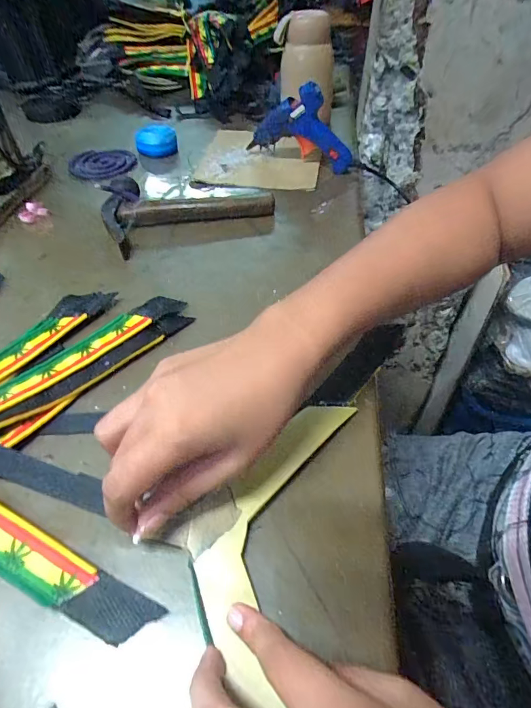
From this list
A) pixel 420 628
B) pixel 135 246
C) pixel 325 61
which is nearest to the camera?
pixel 420 628

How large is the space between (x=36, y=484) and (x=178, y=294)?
19.1cm

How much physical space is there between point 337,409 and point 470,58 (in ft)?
1.333

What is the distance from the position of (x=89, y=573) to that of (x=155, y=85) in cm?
91.8

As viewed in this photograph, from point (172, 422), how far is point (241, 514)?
0.081 m

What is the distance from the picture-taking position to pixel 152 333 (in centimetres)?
33.8

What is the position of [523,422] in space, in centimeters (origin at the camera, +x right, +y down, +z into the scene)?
(47.1, 12.4, 74.7)

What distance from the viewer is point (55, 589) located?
0.212 m

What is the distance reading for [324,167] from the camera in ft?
1.673

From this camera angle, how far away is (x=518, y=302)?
65.2 cm

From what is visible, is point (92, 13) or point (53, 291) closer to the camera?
point (53, 291)

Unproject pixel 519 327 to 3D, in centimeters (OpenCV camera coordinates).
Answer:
(41.2, -4.2, 66.5)

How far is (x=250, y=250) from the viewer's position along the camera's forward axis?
0.418 m

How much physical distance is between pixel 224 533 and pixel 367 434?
11.5 cm

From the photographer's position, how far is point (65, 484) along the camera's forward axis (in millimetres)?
258

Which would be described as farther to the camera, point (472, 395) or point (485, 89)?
point (472, 395)

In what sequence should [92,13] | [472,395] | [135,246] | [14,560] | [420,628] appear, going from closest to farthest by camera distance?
[14,560], [420,628], [135,246], [472,395], [92,13]

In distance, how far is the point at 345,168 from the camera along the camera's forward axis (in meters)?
0.513

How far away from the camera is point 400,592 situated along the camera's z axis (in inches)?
12.84

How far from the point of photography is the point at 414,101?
46.4 centimetres

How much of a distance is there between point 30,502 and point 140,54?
0.931 meters

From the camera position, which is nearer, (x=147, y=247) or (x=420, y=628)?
(x=420, y=628)

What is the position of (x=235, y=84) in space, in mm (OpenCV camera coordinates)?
(-52, -471, 718)
